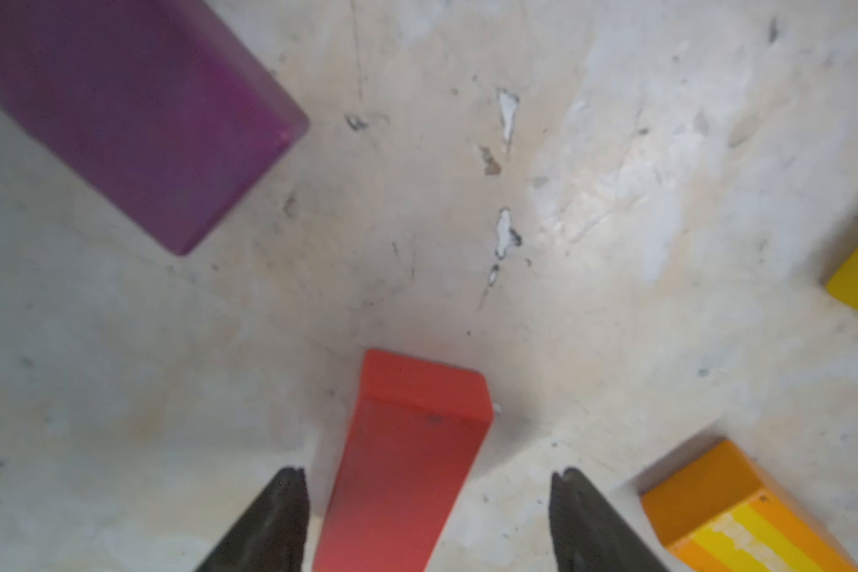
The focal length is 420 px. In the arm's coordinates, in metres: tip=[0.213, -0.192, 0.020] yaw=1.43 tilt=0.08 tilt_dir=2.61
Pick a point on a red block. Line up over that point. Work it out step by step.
Red block: at (404, 468)
Going straight down, the gripper lands at: (415, 476)
Gap right in the picture ≈ -0.003 m
Gap up in the picture ≈ 0.009 m
Picture right, in the arm's axes = (cos(yaw), sin(yaw)) = (cos(1.43), sin(1.43)) = (0.140, 0.990)
Picture up, in the arm's axes = (-sin(yaw), cos(yaw)) = (-0.990, 0.140)
Move = gap right × picture right + gap up × picture up = -0.003 × (0.140, 0.990) + 0.009 × (-0.990, 0.140) = (-0.009, -0.002) m
New position = tip + move = (0.213, -0.192) + (-0.009, -0.002) = (0.204, -0.194) m
Distance to move = √((-0.009)² + (-0.002)²) = 0.009 m
Lined up before moving (within 0.02 m)? 0.009 < 0.02, so yes
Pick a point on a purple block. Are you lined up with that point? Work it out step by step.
Purple block: at (66, 38)
Going straight down, the gripper lands at: (415, 476)
Gap right in the picture ≈ -0.046 m
Gap up in the picture ≈ 0.085 m
Picture right, in the arm's axes = (cos(yaw), sin(yaw)) = (cos(1.43), sin(1.43)) = (0.140, 0.990)
Picture up, in the arm's axes = (-sin(yaw), cos(yaw)) = (-0.990, 0.140)
Move = gap right × picture right + gap up × picture up = -0.046 × (0.140, 0.990) + 0.085 × (-0.990, 0.140) = (-0.091, -0.034) m
New position = tip + move = (0.213, -0.192) + (-0.091, -0.034) = (0.122, -0.226) m
Distance to move = √((-0.091)² + (-0.034)²) = 0.097 m
Lined up (within 0.02 m)? 0.097 ≥ 0.02, so no
